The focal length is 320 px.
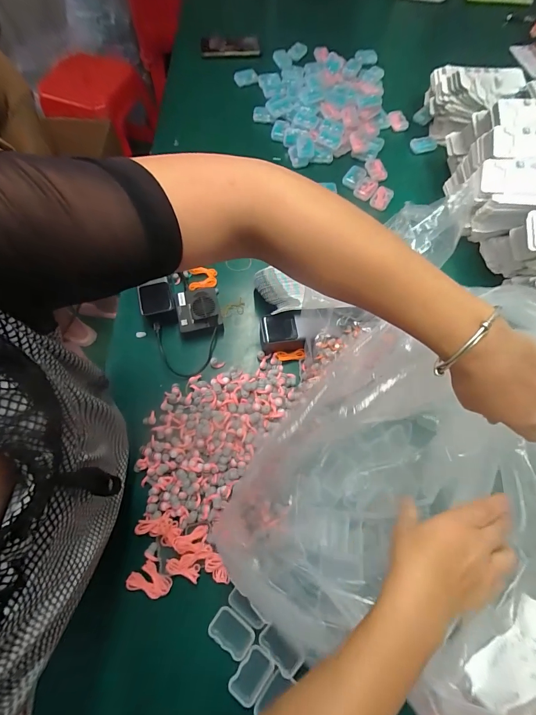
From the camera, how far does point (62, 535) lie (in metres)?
0.280

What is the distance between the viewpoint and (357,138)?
0.754 m

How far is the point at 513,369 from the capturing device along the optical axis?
9.59 inches

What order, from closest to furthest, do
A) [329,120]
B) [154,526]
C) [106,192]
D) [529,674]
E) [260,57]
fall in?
[106,192] → [529,674] → [154,526] → [329,120] → [260,57]

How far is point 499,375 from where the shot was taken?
0.243 m

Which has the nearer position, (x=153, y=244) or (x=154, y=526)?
(x=153, y=244)

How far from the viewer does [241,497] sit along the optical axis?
0.464m

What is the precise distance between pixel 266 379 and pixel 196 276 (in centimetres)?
25.5

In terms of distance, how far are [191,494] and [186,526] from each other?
45 millimetres

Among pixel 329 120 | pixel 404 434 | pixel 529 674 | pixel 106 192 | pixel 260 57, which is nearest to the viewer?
pixel 106 192

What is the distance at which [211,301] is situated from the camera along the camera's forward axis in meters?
0.555

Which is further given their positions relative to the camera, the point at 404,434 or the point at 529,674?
the point at 404,434

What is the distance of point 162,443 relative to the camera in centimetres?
49.3

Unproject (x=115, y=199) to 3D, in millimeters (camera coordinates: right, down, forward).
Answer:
(-88, -92, 188)

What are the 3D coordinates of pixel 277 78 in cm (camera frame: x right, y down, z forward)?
(2.6, -76.4, 88.9)

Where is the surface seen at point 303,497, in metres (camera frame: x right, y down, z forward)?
(0.049, 0.197, 0.454)

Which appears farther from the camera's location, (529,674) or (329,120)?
(329,120)

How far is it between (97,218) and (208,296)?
37.9cm

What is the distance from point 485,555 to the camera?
0.290 metres

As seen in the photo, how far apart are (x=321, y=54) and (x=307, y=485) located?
3.757 ft

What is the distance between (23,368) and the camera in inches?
8.29

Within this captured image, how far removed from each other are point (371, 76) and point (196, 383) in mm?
968

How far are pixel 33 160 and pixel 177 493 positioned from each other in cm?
41.6
